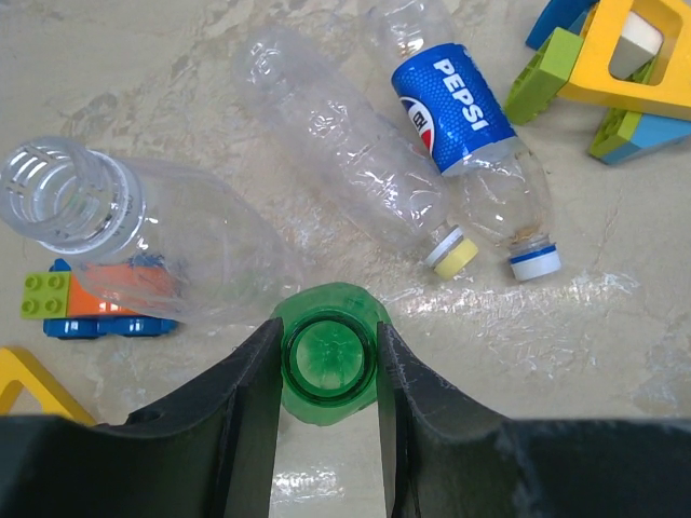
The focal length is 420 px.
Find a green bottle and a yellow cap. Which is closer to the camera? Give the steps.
Green bottle: pixel (329, 318), depth ≈ 14.0 cm
Yellow cap: pixel (457, 259), depth ≈ 25.6 cm
Compare the depths: 14.0 < 25.6
Closer to the camera: green bottle
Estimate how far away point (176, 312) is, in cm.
17.3
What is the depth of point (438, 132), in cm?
26.9
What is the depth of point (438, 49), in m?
0.275
